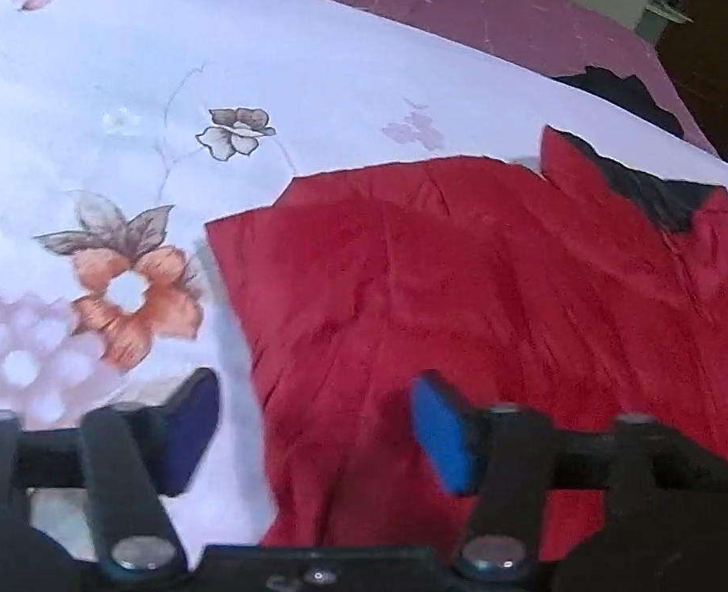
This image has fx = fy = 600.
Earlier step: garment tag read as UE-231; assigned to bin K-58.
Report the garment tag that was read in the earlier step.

UE-231

Is the spot at (x=585, y=50) or the spot at (x=720, y=181) the nearer one?

The spot at (x=720, y=181)

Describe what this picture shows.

A gripper with two blue-padded fingers is held over a red garment with a dark collar, lying on a white floral-patterned cloth.

What's the distance from my viewpoint to the spot at (x=653, y=445)?

About 90 mm

Estimate the distance from the camera to the red quilted jacket located at (x=536, y=291).

About 247 mm

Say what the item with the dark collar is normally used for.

being worn as clothing

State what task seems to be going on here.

The gripper seems to be getting ready to handle or fold a red garment laid out flat.

